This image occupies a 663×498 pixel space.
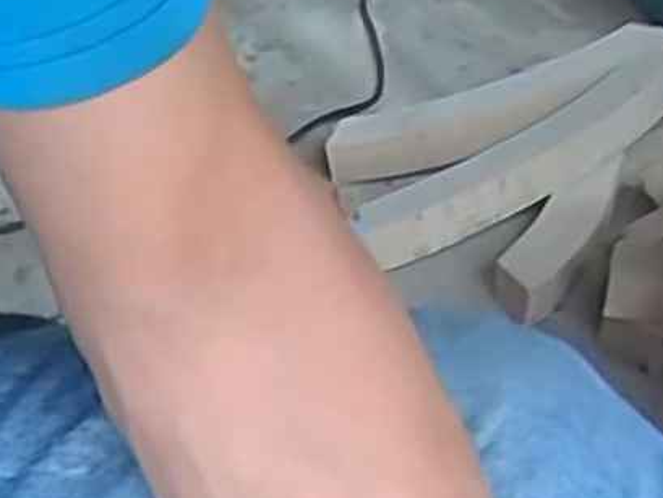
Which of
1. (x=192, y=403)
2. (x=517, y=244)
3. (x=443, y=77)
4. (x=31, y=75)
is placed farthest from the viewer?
(x=443, y=77)

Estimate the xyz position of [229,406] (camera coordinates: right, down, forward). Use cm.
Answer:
(-2.8, 4.3, 29.8)

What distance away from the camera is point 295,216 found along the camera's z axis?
0.30m

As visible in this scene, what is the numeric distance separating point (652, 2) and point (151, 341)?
36.86 inches

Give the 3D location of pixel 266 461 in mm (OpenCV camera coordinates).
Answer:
(-18, 58, 302)

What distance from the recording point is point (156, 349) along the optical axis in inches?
11.62

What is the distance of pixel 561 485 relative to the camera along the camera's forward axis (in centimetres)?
37.9

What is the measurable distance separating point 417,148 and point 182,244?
715mm

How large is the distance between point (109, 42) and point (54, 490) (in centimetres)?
16.1

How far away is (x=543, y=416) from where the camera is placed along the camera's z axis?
38.8cm

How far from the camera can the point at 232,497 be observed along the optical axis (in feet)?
1.01

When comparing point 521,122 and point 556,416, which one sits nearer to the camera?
point 556,416

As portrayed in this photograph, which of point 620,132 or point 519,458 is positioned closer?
point 519,458

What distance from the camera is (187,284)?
0.940 ft

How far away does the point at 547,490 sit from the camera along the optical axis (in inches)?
14.87

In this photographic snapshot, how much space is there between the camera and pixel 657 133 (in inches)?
40.31

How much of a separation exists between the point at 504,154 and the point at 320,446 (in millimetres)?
642

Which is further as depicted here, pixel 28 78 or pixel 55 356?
pixel 55 356

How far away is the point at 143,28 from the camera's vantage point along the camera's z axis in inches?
9.80

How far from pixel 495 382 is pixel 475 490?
6.6 centimetres

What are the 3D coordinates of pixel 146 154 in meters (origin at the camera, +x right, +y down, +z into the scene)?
(-0.045, -0.023, 0.263)

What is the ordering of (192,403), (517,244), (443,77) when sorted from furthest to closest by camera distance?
(443,77), (517,244), (192,403)

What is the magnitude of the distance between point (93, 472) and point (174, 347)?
0.257 ft
